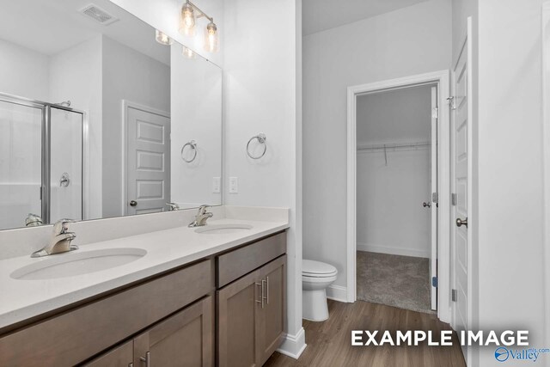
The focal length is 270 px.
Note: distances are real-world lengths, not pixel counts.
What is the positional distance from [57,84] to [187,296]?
1047 millimetres

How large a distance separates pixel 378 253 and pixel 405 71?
2.75 m

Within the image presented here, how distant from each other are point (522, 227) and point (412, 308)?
138 centimetres

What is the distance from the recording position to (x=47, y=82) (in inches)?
44.9

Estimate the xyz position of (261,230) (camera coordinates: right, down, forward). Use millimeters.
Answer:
(-73, 259, 1504)

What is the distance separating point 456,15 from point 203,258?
2.41 metres

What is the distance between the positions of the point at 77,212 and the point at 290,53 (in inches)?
60.0

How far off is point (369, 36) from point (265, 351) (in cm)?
271

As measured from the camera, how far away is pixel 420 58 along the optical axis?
92.0 inches

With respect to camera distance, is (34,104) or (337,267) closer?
(34,104)

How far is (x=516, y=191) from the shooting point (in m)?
1.34

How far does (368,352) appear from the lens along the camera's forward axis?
5.98 ft

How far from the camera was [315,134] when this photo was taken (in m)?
2.78

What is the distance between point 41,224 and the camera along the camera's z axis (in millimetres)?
1102

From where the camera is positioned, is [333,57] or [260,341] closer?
[260,341]

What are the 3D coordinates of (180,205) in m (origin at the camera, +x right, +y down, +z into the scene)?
(-0.61, 0.14, 1.77)

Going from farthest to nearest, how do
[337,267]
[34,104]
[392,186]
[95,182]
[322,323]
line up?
[392,186] → [337,267] → [322,323] → [95,182] → [34,104]

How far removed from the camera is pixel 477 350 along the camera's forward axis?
4.84 feet

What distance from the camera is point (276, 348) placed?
1.69m

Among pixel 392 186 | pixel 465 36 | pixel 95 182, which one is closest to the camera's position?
pixel 95 182

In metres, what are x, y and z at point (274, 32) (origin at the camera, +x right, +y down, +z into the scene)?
(0.00, -1.04, 1.88)

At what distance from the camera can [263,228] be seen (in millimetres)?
1603

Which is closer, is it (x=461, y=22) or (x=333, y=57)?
(x=461, y=22)
